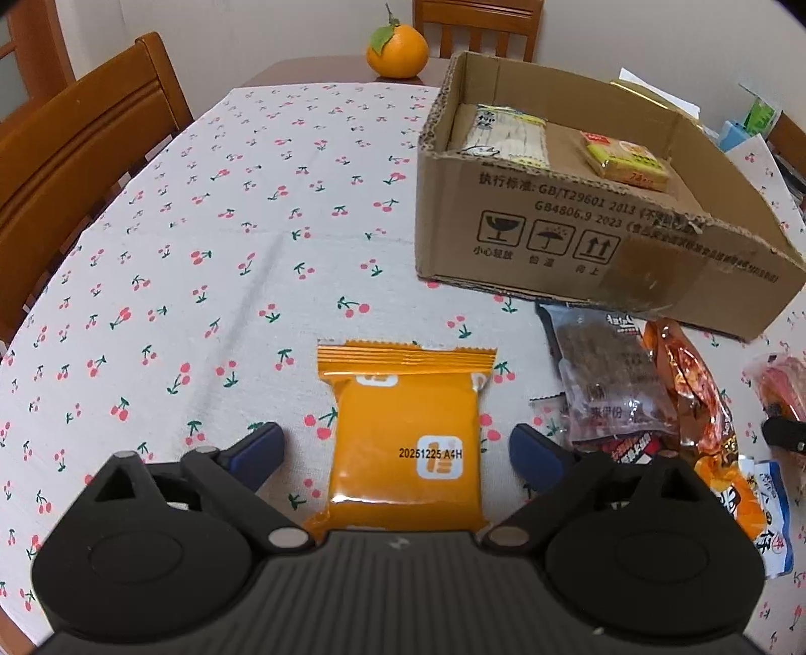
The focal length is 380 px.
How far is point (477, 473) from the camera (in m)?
0.131
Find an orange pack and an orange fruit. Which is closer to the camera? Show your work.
Orange pack: at (407, 453), depth: about 13.3 cm
Orange fruit: at (398, 49), depth: about 35.8 cm
Comparison: 13.3 < 35.8
Closer to the camera: orange pack
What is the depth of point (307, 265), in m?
0.209
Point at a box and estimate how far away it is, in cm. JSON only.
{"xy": [700, 253], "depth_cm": 13.9}
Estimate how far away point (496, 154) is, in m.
0.220
